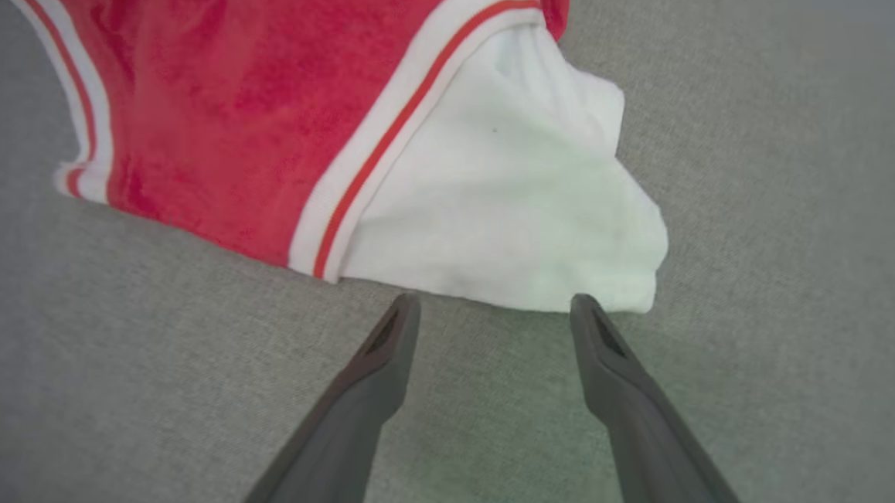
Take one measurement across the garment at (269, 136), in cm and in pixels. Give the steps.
True size ≈ 21.0 cm
Edge pixels: (76, 136), (619, 136)
Apparent size = 619 − 76 = 543 px
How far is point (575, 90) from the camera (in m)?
0.151
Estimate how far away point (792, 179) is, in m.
0.179
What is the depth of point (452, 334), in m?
0.138
